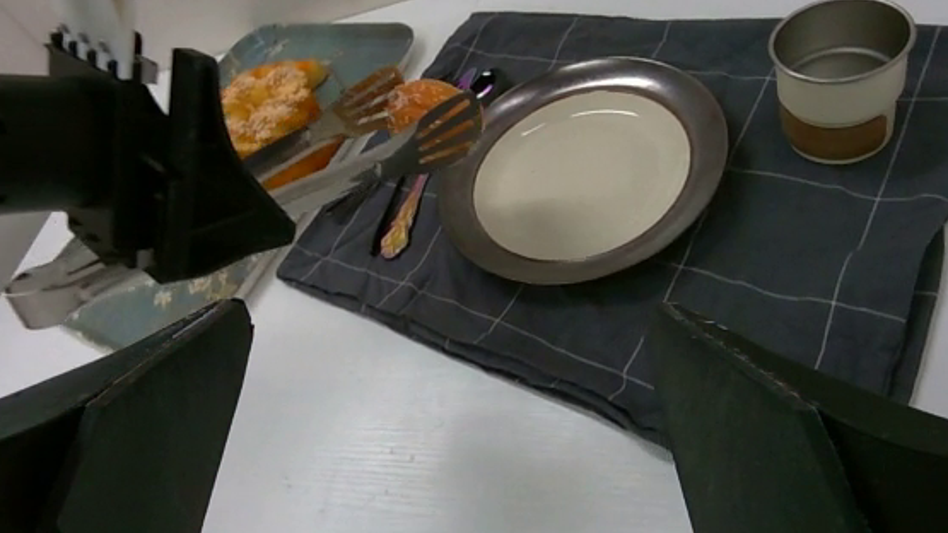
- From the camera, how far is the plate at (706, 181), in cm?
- about 44 centimeters
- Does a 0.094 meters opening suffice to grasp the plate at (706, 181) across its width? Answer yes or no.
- no
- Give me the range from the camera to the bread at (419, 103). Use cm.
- about 40 centimeters
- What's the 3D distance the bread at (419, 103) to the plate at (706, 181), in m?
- about 0.20 meters
